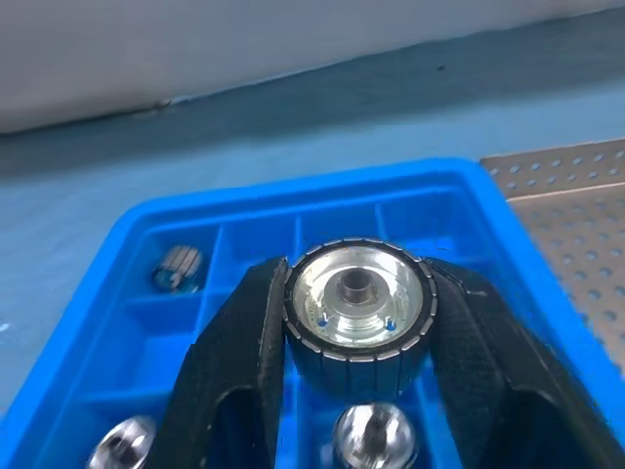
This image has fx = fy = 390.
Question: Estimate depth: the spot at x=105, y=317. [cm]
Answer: 20.8 centimetres

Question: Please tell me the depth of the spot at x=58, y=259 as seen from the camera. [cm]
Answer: 34.0 centimetres

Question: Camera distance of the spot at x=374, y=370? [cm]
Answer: 8.1 centimetres

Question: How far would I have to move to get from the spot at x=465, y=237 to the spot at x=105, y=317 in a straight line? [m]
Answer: 0.204 metres

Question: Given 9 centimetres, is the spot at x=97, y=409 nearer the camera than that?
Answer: no

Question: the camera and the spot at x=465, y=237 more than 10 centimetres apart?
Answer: yes

